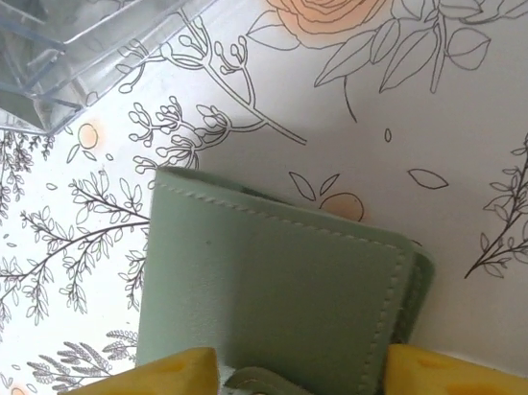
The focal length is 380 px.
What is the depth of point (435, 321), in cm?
9.9
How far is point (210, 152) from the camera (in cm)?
11.4
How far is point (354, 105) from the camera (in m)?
0.096
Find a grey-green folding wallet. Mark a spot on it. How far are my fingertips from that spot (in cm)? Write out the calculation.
Where the fingertips would meet: pixel (301, 362), depth ≈ 9.3 cm
Grey-green folding wallet: pixel (300, 294), depth ≈ 9.2 cm
Ahead = object depth - fingertip depth = 9.2 - 9.3 = -0.1 cm
Right of the fingertips ≈ 0.0 cm
Down from the fingertips ≈ -1.7 cm
Straight-line distance = sqrt(ahead^2 + right^2 + down^2) = sqrt((-0.1)^2 + 0.0^2 + (-1.7)^2) = 1.7 cm
